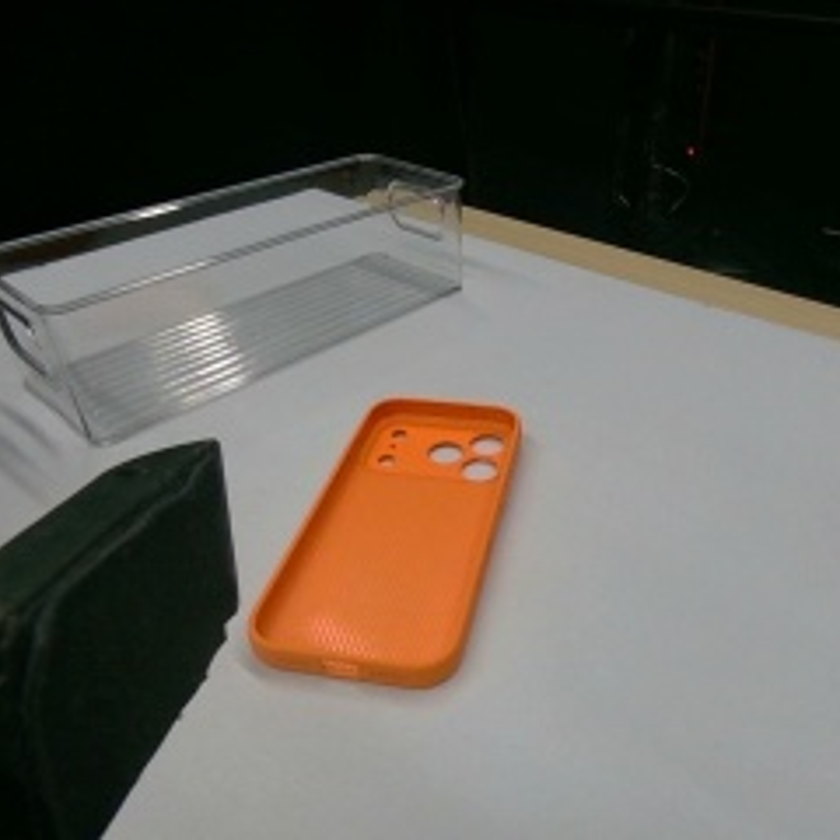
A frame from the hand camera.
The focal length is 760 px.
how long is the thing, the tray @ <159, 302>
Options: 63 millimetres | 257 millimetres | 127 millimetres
257 millimetres
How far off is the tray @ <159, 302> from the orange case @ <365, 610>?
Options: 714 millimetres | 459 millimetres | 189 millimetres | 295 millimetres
189 millimetres
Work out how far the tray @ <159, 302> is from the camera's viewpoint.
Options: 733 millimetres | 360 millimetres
360 millimetres
